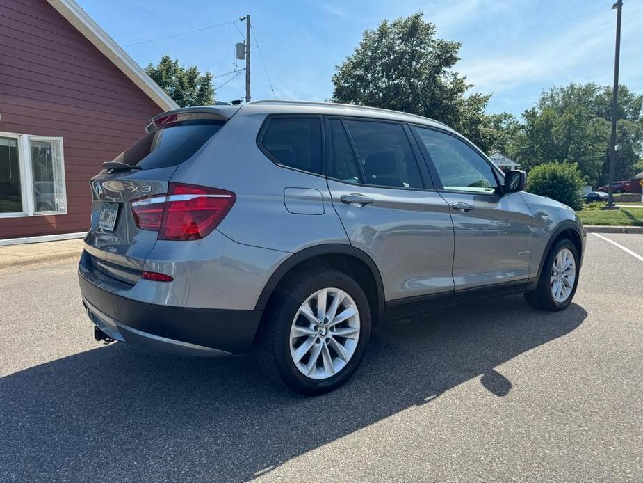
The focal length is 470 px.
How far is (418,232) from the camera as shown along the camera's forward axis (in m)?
3.42

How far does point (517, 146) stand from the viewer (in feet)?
220

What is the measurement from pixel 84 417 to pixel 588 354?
12.0 ft

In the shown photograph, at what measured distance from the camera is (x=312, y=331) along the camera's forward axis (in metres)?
2.94

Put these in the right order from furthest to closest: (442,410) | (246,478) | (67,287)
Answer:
(67,287) → (442,410) → (246,478)

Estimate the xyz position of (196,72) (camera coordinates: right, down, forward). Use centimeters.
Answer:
(-840, -1132, 3164)

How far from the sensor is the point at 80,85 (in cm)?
1044

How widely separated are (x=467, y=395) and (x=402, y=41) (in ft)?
101

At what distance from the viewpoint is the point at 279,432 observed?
8.49 ft

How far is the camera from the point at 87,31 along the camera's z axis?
10266mm

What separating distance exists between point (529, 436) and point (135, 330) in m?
2.23

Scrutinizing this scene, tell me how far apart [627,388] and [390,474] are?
6.34 ft

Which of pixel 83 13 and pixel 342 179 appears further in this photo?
pixel 83 13

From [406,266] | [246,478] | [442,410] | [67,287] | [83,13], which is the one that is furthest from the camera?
[83,13]

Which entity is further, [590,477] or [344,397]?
[344,397]

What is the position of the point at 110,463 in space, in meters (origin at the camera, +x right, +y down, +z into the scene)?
(-1.03, 1.07, 2.29)

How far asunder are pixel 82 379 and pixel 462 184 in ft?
10.7

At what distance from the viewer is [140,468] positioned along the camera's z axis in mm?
2246

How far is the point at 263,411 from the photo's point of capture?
2822 mm

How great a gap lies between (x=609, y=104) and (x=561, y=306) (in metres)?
88.0

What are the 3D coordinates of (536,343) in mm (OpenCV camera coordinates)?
(1831, 865, 4004)

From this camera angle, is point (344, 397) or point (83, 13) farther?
point (83, 13)

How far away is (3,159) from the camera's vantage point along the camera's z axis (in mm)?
9211
